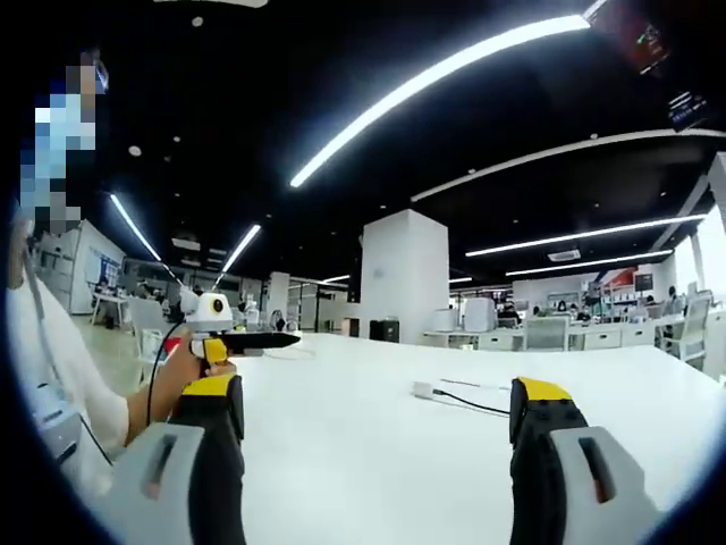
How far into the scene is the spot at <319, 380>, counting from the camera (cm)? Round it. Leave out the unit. 57
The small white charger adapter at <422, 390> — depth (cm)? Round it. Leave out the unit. 46
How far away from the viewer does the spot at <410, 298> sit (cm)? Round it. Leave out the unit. 328
